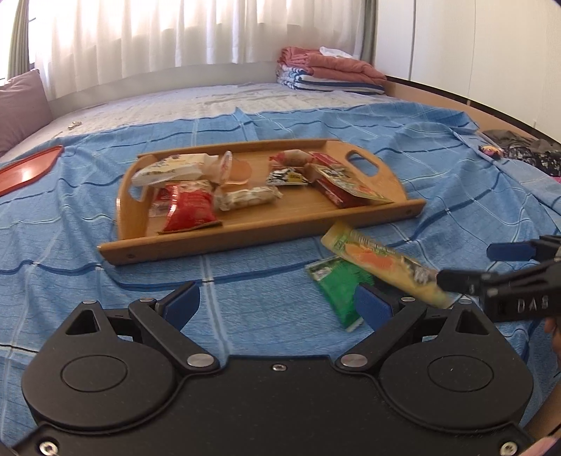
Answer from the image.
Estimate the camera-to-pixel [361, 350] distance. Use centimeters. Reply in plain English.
That's 6.4 cm.
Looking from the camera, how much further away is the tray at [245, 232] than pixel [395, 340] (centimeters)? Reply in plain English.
17.4 cm more distance.
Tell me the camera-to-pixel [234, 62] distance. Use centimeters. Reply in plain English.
Its depth is about 134.1 cm.
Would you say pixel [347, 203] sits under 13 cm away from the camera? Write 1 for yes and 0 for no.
0
